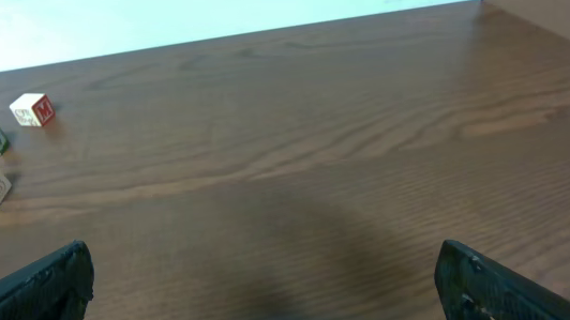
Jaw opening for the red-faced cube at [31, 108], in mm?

approx. 44 mm

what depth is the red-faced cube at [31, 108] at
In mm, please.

approx. 407 mm

